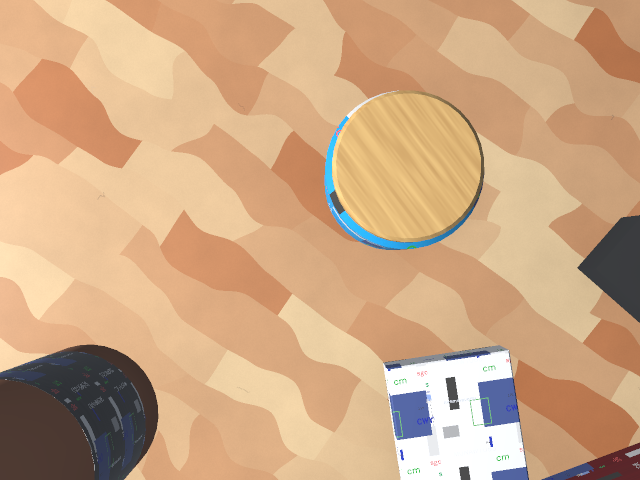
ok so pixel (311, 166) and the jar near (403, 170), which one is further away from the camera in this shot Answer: pixel (311, 166)
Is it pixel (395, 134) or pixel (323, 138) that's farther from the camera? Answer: pixel (323, 138)
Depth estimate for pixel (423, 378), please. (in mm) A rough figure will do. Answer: 519mm
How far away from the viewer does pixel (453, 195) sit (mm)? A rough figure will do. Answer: 442mm
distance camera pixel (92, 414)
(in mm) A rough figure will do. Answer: 417mm
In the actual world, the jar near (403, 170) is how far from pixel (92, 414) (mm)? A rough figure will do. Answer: 195mm
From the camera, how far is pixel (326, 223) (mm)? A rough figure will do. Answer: 551mm
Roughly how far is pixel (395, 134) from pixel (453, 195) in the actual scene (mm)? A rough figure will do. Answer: 43mm
